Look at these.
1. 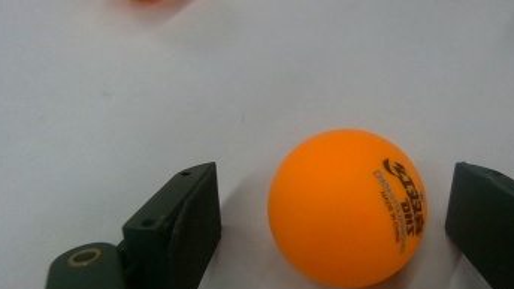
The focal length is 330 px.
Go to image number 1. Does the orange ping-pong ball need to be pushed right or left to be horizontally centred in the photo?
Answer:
left
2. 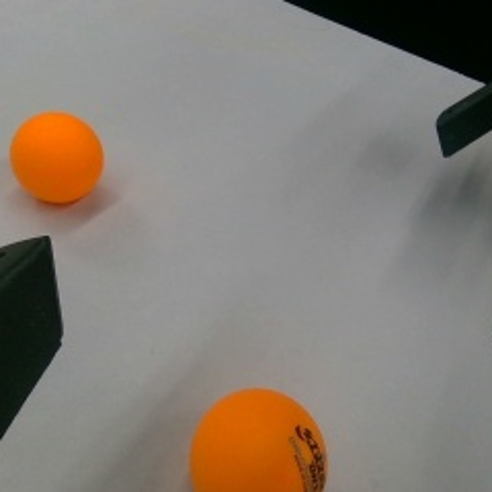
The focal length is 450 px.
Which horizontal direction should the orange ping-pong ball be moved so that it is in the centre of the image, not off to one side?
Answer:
right
